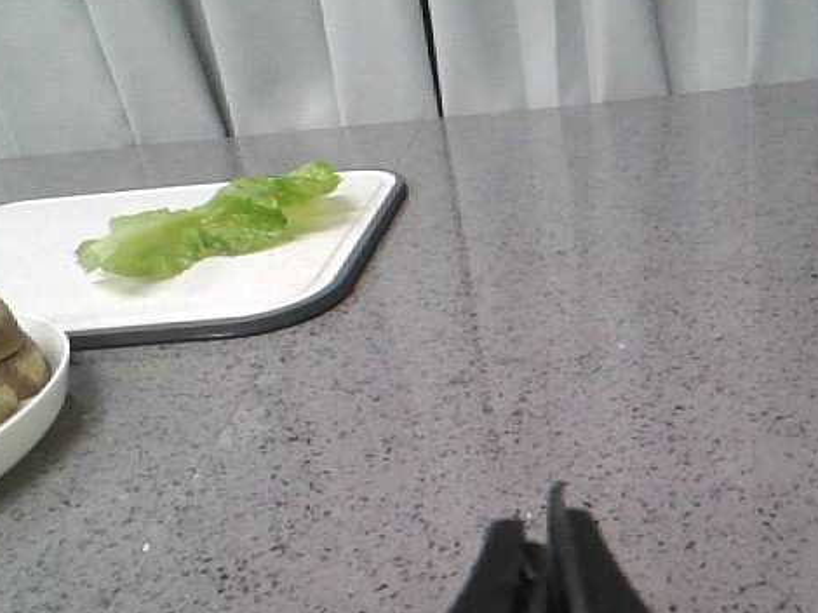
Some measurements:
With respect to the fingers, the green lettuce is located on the left.
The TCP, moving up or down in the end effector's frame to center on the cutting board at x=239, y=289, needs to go 0.051 metres down.
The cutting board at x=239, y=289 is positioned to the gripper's left.
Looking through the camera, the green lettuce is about 0.478 metres away.
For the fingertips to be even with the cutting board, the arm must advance 0.307 metres.
